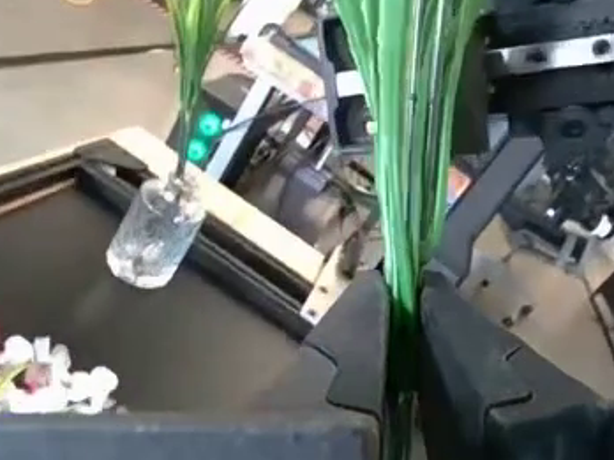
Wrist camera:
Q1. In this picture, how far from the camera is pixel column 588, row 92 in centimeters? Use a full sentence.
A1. Pixel column 588, row 92 sits 19 cm from the camera.

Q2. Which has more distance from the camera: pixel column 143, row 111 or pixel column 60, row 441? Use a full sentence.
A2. Between pixel column 60, row 441 and pixel column 143, row 111, the greater distance from the camera belongs to pixel column 143, row 111.

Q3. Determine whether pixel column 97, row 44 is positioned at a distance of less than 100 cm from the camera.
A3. Nope.

